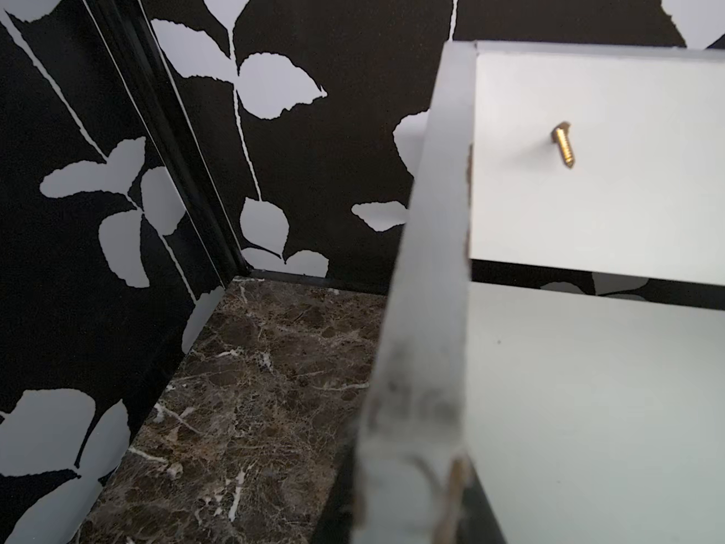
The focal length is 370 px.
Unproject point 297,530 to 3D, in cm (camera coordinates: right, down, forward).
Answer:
(-1.1, 4.5, 7.4)

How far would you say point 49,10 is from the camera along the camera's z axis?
0.330m

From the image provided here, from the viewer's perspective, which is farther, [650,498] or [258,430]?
[258,430]

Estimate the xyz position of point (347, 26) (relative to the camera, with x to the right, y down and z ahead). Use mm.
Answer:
(-12, -207, 326)

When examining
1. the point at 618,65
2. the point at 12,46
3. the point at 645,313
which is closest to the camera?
the point at 618,65

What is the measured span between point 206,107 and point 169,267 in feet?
0.627

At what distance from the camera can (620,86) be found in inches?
4.03

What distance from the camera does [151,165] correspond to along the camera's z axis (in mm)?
450

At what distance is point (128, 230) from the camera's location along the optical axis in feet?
1.430

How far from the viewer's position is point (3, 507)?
360 mm

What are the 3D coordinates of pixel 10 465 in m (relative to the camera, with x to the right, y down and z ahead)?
(-0.292, 0.151, 0.360)

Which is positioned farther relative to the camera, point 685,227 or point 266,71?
point 266,71

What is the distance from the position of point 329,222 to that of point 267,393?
0.207m

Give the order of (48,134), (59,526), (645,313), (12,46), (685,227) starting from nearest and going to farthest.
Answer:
(685,227)
(645,313)
(12,46)
(48,134)
(59,526)

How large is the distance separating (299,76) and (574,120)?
12.59 inches

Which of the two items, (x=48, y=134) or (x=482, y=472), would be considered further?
(x=48, y=134)

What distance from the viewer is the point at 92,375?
0.421 meters

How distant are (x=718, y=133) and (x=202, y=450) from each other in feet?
1.525

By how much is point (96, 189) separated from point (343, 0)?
29.1cm

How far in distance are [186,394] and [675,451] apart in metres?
0.459

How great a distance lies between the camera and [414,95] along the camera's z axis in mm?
351

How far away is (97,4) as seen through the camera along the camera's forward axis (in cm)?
35.8

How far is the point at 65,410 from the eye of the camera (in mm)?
398
